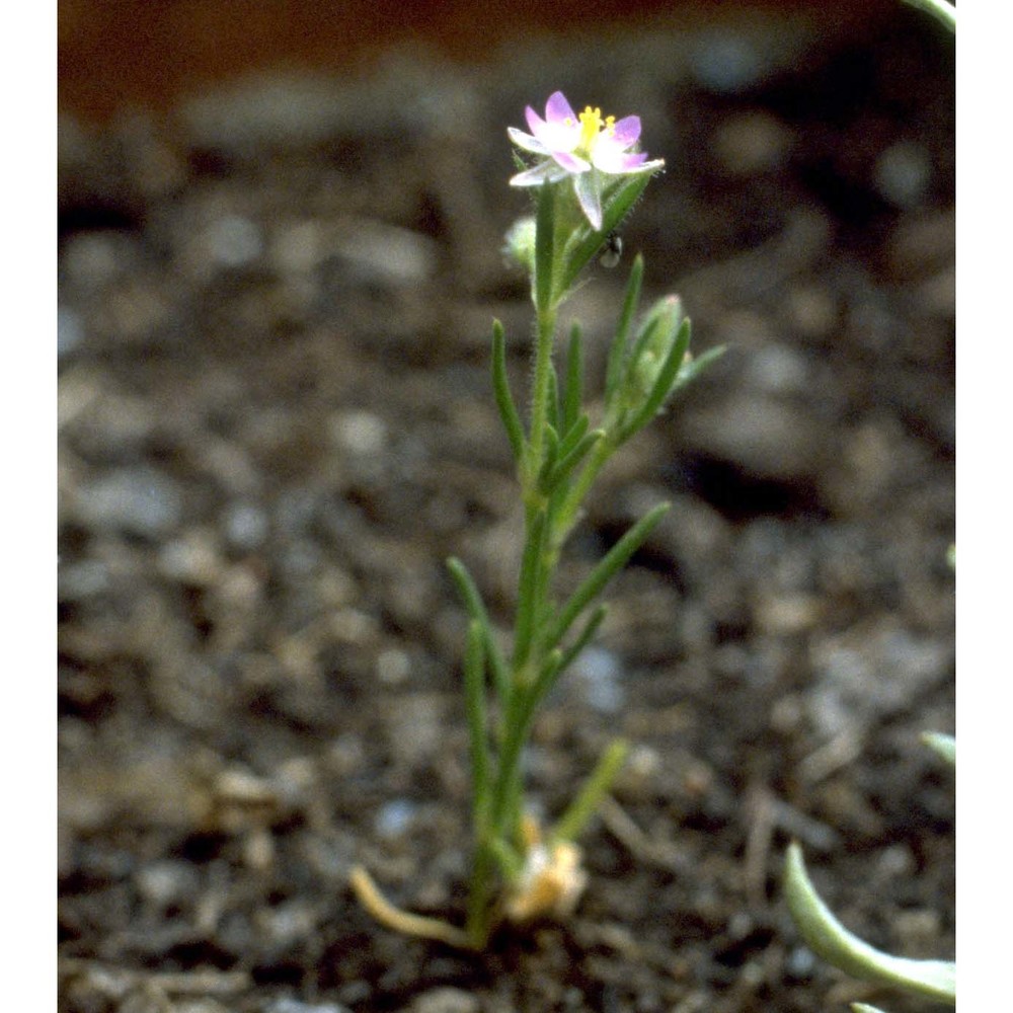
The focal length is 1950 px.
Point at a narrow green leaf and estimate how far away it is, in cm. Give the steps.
Location: (478, 722)
Endpoints: (474, 619), (480, 838)
Span in pixels = sqrt((480 - 474)^2 + (838 - 619)^2) = 219 px
Physical span ≈ 1.3 cm
Depth = focal length * physical span / span in pixels = 1950 * 1.3 / 219 = 11.6 cm
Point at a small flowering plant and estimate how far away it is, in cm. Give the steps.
Location: (552, 511)
Endpoints: (479, 948), (607, 122)
Span in pixels = sqrt((607 - 479)^2 + (948 - 122)^2) = 836 px
Physical span ≈ 4.6 cm
Depth = focal length * physical span / span in pixels = 1950 * 4.6 / 836 = 10.7 cm
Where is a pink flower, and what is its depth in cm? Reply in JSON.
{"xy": [580, 150], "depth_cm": 9.5}
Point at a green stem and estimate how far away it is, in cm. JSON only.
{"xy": [541, 391], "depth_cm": 10.1}
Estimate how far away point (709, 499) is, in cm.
16.0
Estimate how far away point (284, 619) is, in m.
0.147
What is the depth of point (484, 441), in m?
0.167
